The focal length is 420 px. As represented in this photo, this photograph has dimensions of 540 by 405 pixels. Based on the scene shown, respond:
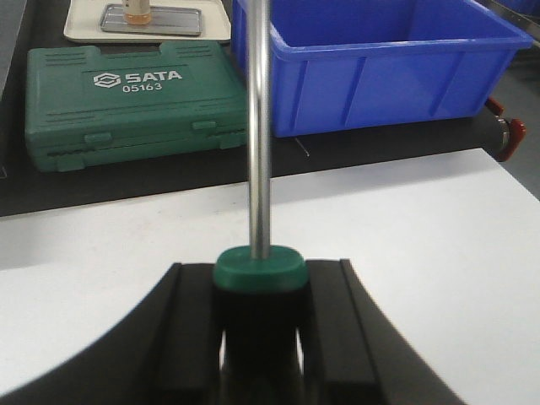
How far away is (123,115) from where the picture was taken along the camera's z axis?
0.614 metres

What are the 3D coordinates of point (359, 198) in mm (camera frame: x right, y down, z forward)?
(163, 24, 686)

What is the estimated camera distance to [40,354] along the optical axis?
462 millimetres

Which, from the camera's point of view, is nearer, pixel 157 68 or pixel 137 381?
pixel 137 381

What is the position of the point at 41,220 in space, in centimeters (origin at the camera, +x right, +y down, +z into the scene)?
(-30.8, 5.2, 59.4)

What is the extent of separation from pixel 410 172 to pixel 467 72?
19.9 cm

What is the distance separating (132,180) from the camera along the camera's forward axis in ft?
2.096

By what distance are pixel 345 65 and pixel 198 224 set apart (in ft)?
1.097

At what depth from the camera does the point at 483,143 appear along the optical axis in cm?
83.0

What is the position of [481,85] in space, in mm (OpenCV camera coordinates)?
(408, -181, 773)

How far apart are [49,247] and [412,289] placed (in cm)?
49.4

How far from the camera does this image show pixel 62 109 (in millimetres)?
607

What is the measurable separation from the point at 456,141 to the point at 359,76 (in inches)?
10.81

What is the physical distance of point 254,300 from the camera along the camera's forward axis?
10.5 cm

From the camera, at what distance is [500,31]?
76.0cm

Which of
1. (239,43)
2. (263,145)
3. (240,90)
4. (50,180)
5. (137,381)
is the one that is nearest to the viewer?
(137,381)

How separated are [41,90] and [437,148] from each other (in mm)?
689

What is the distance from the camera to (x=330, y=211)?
2.168ft

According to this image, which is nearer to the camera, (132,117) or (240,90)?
(132,117)

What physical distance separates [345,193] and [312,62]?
21.9cm

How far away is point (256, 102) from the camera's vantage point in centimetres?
11.2

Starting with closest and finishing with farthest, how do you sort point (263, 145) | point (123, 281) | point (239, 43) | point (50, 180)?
point (263, 145) < point (123, 281) < point (50, 180) < point (239, 43)

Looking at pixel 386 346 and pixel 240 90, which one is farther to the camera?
pixel 240 90
